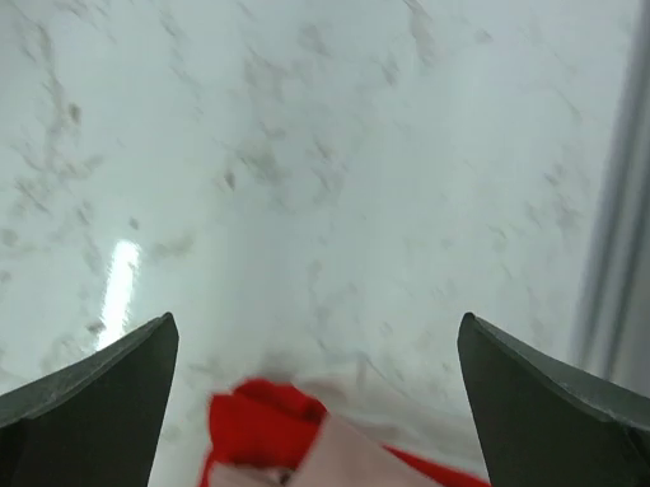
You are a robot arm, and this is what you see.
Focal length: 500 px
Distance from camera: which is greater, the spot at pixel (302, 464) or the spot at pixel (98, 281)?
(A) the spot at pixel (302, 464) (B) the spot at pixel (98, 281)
B
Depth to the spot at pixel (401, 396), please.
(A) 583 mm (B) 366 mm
B
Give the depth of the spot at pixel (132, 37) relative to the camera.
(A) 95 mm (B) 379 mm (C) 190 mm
B
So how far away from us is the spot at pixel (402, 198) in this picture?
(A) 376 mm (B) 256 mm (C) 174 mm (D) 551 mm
A
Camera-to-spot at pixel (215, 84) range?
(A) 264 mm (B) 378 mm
B
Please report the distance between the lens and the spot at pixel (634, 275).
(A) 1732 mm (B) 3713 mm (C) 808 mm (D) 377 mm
D
